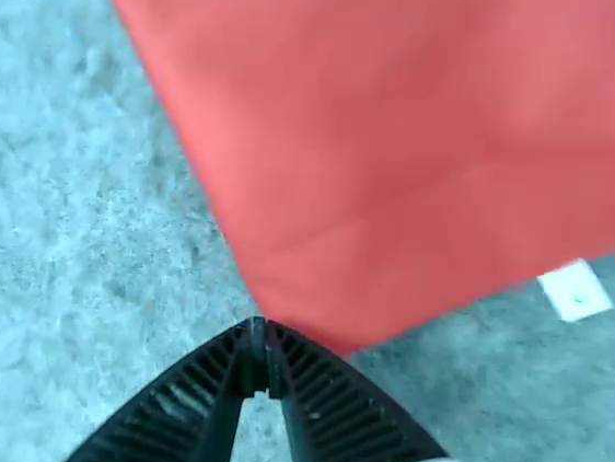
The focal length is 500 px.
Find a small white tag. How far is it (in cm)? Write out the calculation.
Location: (575, 291)
Edges: (551, 302), (600, 282)
Span in pixels = sqrt((600 - 551)^2 + (302 - 282)^2) = 53 px
Real span: about 1.8 cm
Depth = focal length * real span / span in pixels = 500 * 1.8 / 53 = 17.0 cm
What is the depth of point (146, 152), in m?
0.154
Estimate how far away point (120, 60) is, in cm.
15.3
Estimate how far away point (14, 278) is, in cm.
15.3
